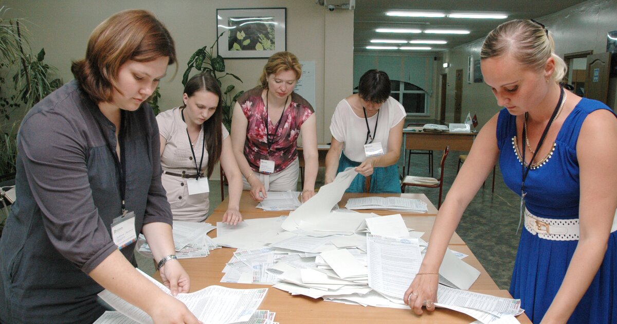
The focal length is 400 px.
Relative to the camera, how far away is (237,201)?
78.7 inches

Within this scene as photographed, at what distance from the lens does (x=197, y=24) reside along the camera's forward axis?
5727 mm

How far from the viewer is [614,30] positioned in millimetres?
6324

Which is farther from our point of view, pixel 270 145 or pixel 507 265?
pixel 507 265

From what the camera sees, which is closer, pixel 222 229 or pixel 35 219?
pixel 35 219

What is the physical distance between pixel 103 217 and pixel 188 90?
1048mm

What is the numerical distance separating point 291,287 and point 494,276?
241cm

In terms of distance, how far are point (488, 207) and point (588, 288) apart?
4.03 meters

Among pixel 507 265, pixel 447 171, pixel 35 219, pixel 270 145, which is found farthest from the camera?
pixel 447 171

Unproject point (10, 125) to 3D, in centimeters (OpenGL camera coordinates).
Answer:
(-437, 53, -591)

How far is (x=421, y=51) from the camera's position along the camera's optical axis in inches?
654

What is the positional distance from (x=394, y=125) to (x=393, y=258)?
131 cm

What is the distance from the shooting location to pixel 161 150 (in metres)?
1.97

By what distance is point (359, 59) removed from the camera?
17.5m

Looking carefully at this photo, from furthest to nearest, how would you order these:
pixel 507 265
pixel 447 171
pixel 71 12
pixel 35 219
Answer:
1. pixel 447 171
2. pixel 71 12
3. pixel 507 265
4. pixel 35 219

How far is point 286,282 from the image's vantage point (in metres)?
1.29

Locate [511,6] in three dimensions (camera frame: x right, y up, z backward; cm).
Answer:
(391, 299, -777)

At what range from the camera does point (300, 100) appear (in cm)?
246

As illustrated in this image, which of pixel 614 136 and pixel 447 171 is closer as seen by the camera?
pixel 614 136

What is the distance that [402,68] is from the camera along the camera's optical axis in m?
17.2

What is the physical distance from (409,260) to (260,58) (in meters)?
4.80

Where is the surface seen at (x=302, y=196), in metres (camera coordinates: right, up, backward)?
(-0.04, -0.19, -2.25)

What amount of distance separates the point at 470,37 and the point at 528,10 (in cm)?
415
